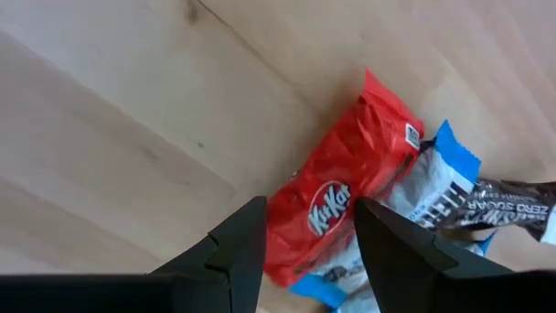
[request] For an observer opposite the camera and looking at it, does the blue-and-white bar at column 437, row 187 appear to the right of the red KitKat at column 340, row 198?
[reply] no
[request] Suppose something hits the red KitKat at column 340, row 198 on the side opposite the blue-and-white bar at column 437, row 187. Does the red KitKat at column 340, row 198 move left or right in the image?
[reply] right
